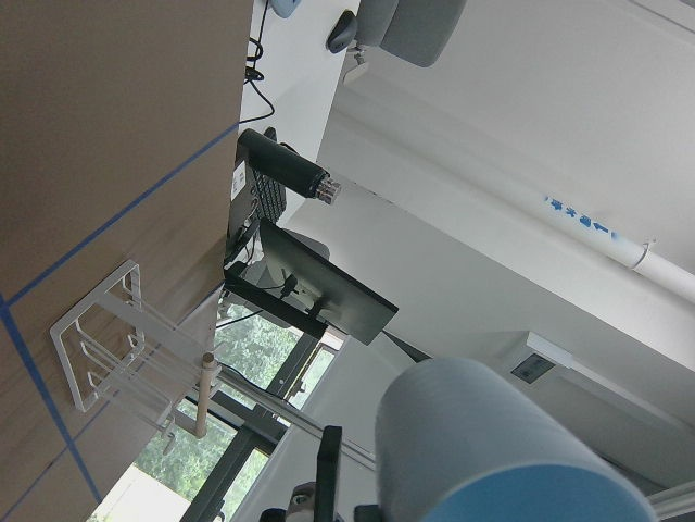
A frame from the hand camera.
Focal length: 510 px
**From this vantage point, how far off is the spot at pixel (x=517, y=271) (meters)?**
2.31 m

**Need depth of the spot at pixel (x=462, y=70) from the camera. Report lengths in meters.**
2.52 m

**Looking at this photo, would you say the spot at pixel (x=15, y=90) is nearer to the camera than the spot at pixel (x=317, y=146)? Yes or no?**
yes

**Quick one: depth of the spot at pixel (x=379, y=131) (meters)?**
2.56 m

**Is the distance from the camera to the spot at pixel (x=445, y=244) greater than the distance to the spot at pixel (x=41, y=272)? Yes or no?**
yes

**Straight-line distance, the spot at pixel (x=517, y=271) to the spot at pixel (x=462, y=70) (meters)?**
1.04 m

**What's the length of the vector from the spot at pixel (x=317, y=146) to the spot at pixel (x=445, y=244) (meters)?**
1.02 m

